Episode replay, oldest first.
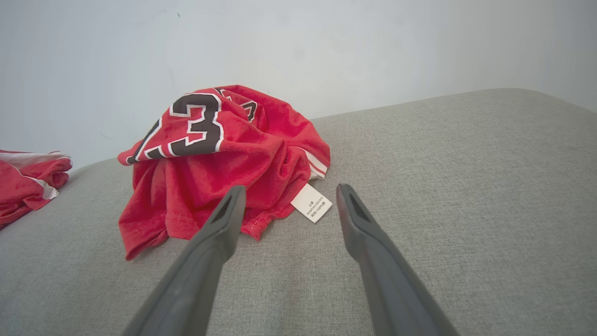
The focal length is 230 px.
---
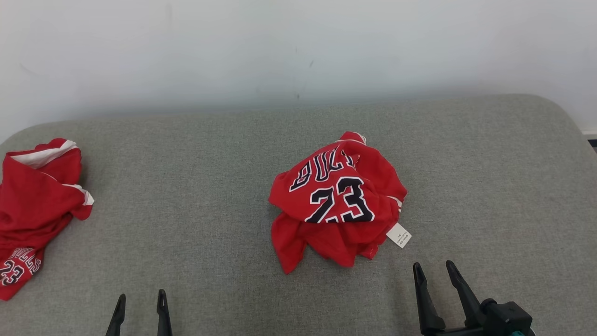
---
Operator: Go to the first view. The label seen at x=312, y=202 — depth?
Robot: 22.2cm.
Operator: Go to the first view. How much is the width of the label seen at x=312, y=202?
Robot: 3.3cm.
